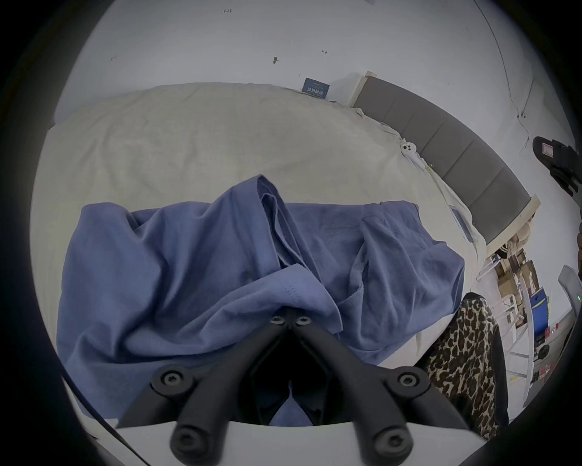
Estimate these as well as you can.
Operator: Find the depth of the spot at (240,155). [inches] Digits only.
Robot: 8.5
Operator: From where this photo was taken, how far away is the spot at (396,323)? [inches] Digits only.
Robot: 4.6
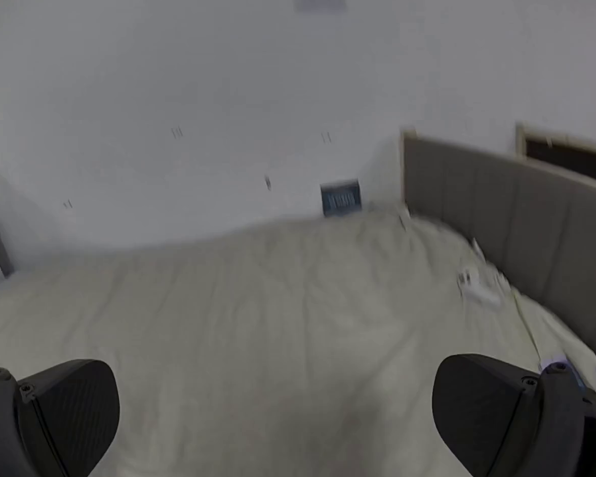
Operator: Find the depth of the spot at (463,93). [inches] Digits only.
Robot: 45.6
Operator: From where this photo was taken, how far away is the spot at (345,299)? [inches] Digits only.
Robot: 27.1
